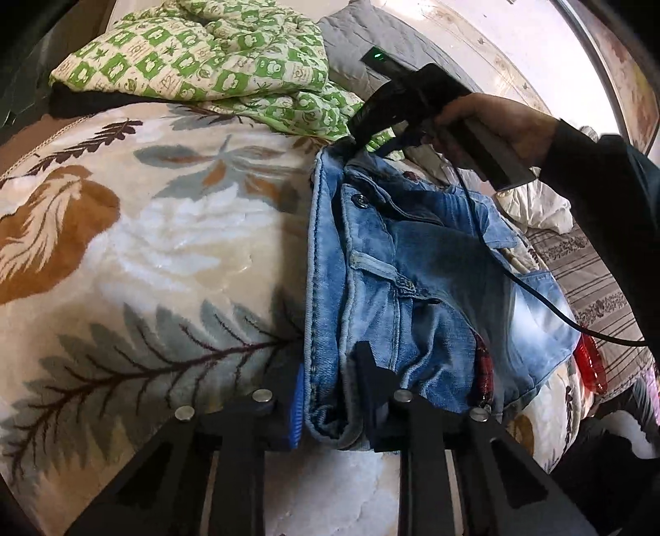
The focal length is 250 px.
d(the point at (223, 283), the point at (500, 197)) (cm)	89
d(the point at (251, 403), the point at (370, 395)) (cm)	4
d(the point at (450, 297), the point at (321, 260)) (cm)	11
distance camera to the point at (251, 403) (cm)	7
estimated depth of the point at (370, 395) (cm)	8
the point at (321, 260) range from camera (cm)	13
